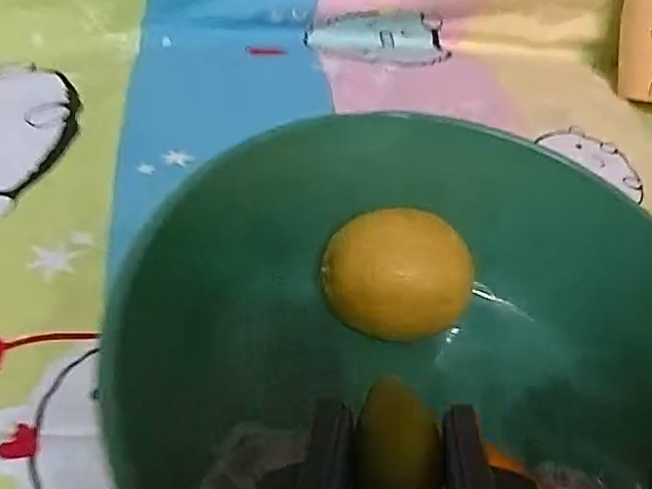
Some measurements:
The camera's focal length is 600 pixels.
Taking the lemon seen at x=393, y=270 as the fixed target, in which direction, right or left, must the green bowl seen at x=589, y=327 travel within the frame? Answer: left
Does the lemon have a width larger than 1 in? Answer: yep
